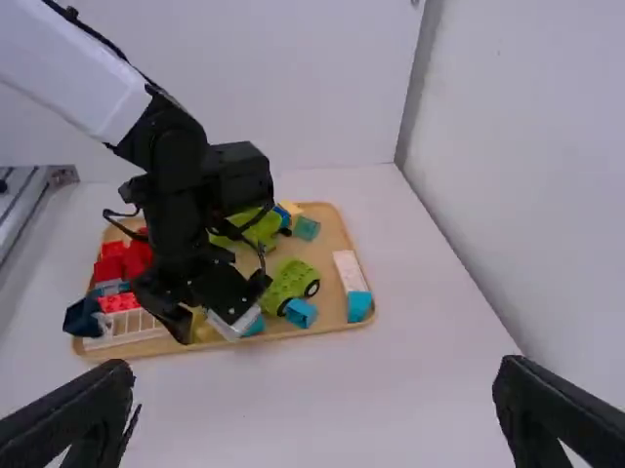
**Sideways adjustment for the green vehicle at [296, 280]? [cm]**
2.6 centimeters left.

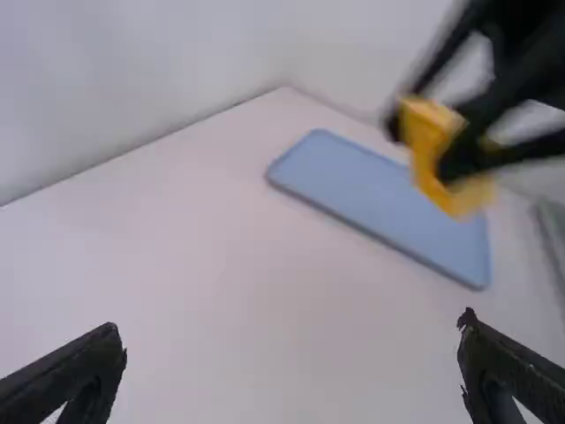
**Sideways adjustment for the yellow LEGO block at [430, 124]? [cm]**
5.4 centimeters right.

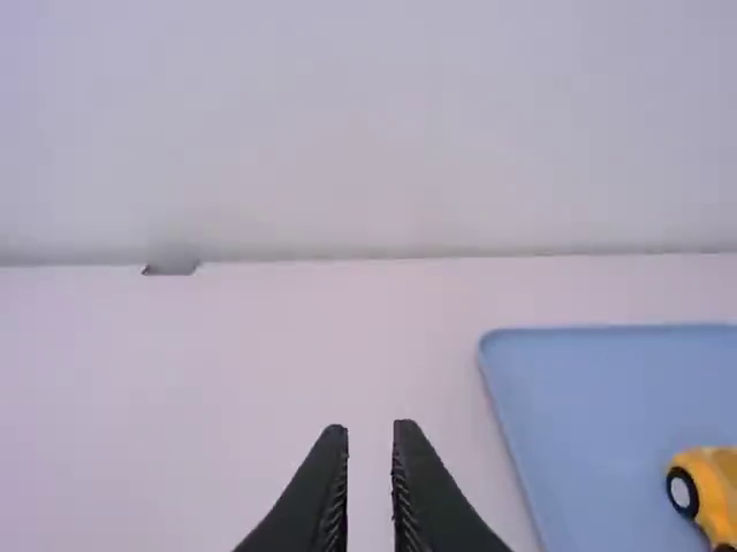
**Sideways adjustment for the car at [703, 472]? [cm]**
20.0 centimeters right.

